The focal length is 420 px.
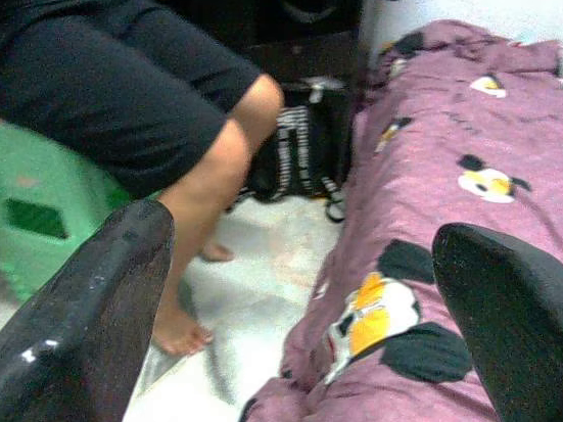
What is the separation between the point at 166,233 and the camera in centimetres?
9.4

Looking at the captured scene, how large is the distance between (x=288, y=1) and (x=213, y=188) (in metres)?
0.647

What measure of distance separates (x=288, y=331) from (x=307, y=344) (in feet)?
0.382

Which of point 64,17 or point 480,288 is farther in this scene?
point 64,17

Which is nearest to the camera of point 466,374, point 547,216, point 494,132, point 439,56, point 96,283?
point 96,283

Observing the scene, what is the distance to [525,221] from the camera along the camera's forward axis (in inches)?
26.76

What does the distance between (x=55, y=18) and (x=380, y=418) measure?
706 mm

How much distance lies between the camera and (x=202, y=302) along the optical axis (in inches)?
42.26

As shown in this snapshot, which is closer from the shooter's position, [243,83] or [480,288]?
[480,288]

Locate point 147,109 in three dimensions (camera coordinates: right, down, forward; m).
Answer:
(-0.206, -0.155, 0.628)

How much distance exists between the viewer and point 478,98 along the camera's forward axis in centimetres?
103.8

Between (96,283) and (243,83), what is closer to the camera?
(96,283)

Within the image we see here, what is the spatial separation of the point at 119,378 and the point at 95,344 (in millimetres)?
14

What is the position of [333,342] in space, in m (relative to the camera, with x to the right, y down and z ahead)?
(0.079, 0.200, 0.630)

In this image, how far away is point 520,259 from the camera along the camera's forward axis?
0.074 meters

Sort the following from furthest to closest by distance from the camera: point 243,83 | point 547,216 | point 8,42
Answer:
point 243,83
point 547,216
point 8,42

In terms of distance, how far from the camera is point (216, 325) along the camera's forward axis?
1019 mm

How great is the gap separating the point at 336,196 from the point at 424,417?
1.001m

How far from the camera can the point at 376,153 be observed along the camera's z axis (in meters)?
1.017

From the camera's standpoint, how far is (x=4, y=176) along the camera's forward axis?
827 mm

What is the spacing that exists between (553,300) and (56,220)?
93.8 centimetres

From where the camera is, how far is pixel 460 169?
814 millimetres

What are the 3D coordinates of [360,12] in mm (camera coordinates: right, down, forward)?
(201, -507, 1042)
